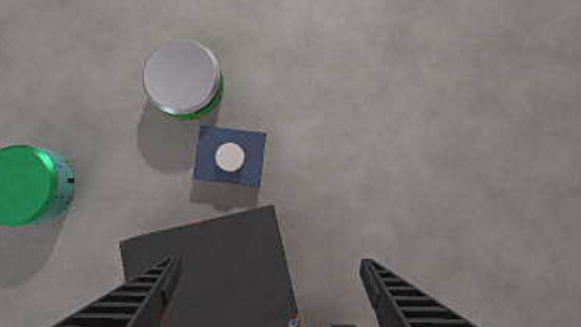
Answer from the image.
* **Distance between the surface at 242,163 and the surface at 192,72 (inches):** 4.4
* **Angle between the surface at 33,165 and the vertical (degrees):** 89
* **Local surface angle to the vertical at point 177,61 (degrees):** 90
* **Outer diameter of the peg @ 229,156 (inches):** 1.2
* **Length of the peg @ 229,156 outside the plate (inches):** 0.4
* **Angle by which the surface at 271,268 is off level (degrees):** 0
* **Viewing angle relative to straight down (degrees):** 7
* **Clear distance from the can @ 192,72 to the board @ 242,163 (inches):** 0.4
